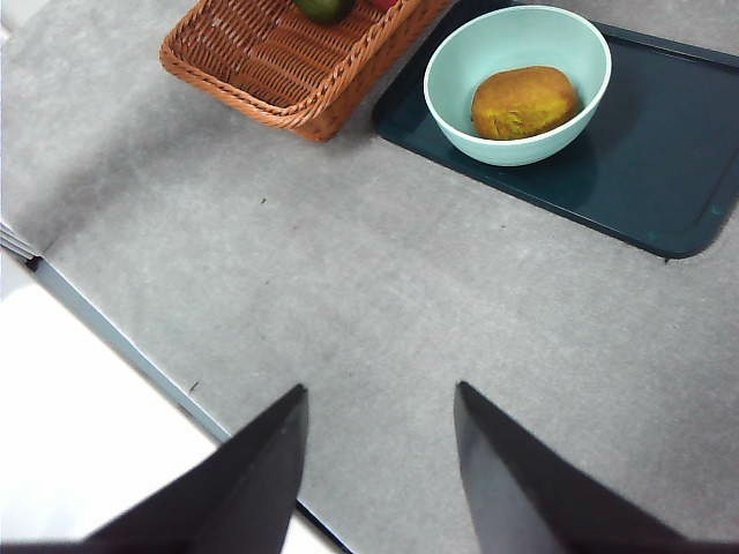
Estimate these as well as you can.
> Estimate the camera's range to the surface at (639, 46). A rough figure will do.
40 cm, roughly.
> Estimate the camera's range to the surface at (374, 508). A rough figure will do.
31 cm, roughly.
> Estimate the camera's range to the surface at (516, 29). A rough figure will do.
38 cm, roughly.
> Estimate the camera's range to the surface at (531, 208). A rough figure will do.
37 cm, roughly.
